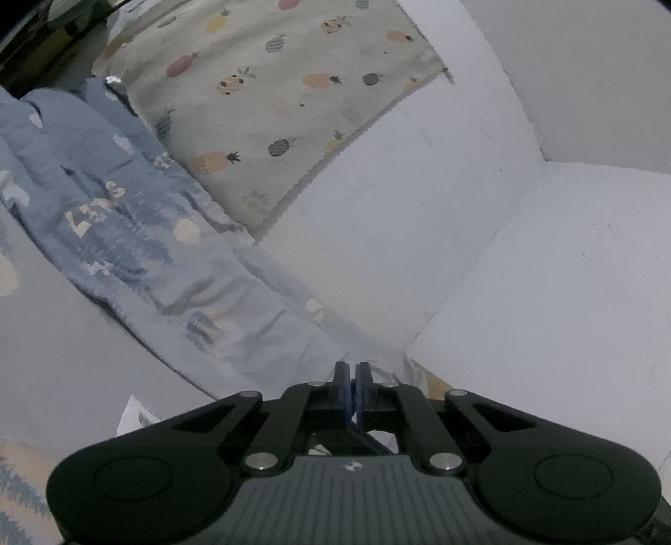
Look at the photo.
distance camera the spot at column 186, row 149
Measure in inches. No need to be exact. 39 in
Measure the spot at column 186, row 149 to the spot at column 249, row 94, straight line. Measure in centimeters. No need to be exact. 34 cm
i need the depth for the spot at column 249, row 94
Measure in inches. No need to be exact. 41 in
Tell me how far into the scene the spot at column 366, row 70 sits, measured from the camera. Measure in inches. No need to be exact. 49 in
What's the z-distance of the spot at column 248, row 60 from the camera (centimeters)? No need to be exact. 99 cm
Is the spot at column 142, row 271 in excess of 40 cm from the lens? yes
